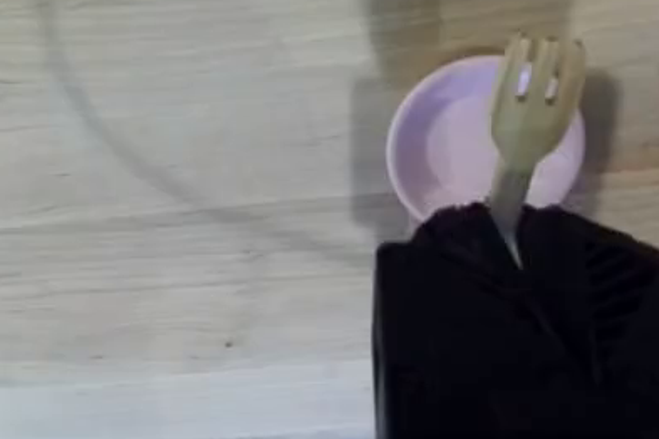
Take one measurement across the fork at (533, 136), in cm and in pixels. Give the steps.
Actual size ≈ 2.3 cm
Edge pixels: (490, 127), (559, 142)
Size in the image = √((559 - 490)² + (142 - 127)²) = 71 px
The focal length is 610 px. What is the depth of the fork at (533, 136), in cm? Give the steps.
Distance from the camera = focal length × actual size / size in the image = 610 × 2.3 / 71 = 19.8 cm
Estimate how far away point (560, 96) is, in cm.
19.4
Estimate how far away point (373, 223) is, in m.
0.275
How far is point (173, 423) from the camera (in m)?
0.326
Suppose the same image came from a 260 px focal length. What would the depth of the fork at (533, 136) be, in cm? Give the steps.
Distance from the camera = focal length × actual size / size in the image = 260 × 2.3 / 71 = 8.4 cm
